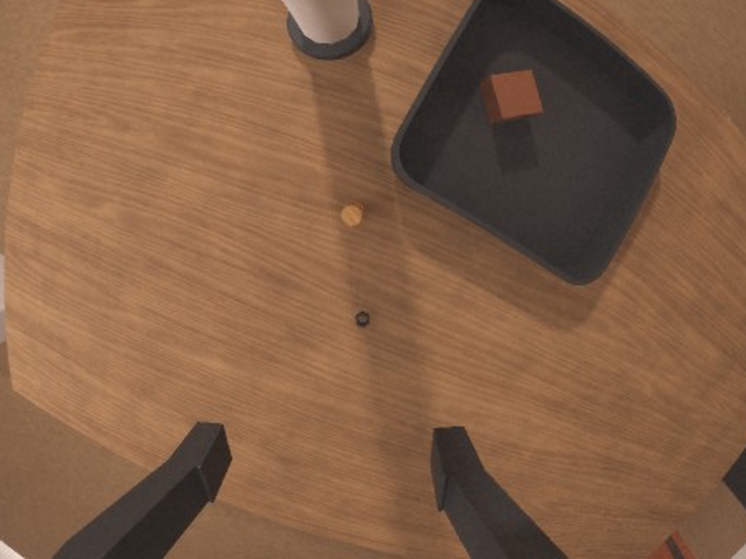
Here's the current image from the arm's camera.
Before approaching the cube at column 511, row 97, the arm must first move 14.8 centimeters right and 17.2 centimeters up.
Measured along the approach axis, the fingertips are short of the cube at column 511, row 97 by 27.1 centimeters.
I can touch the spot at column 579, row 118 with my fingertips by moving 25.1 centimeters right, 17.1 centimeters up and 31.6 centimeters forward.
The horizontal offset in the image from the tool tip to the spot at column 595, row 315 is 30.7 centimeters right.
